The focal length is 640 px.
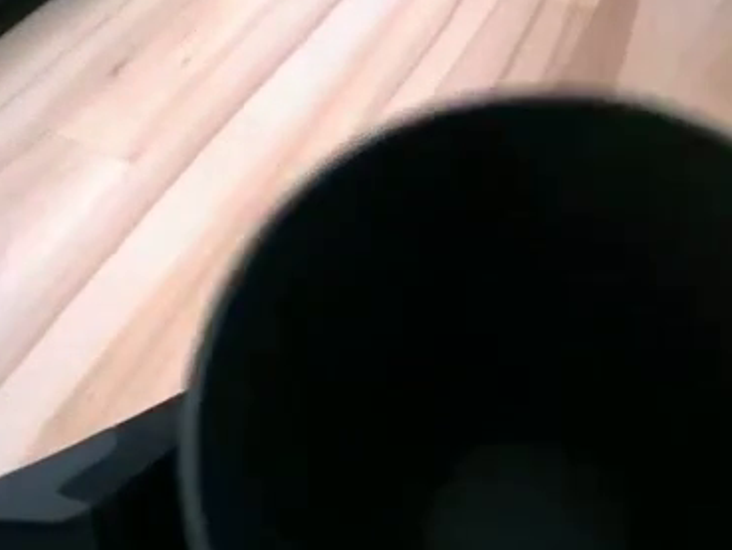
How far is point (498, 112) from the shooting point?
0.08 m

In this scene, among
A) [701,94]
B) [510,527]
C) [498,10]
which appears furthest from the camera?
[498,10]

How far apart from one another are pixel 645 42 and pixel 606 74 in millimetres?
31

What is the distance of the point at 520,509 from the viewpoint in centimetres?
15.2

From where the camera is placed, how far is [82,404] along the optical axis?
0.22m

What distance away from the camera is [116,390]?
223 mm

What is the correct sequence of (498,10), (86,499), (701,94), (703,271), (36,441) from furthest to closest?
(498,10) → (701,94) → (36,441) → (703,271) → (86,499)

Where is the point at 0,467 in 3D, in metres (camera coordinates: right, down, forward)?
(-0.108, 0.058, 0.213)

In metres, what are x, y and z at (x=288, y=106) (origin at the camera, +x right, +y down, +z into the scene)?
(-0.032, -0.073, 0.288)

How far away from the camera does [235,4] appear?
0.33 meters

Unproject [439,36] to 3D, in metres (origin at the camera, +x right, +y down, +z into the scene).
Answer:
(0.035, -0.113, 0.303)

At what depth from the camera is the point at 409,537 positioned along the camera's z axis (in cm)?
14.8

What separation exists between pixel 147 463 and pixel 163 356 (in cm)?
16.2

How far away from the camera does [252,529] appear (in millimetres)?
75

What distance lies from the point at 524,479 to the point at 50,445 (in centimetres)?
14.7

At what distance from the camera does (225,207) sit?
0.26 metres

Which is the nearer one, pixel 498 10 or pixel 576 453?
pixel 576 453

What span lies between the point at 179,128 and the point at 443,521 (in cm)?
20.5

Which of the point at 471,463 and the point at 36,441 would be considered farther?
the point at 36,441

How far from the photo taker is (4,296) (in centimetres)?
24.9

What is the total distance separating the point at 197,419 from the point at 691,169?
65mm

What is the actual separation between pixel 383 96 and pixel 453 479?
0.18 m
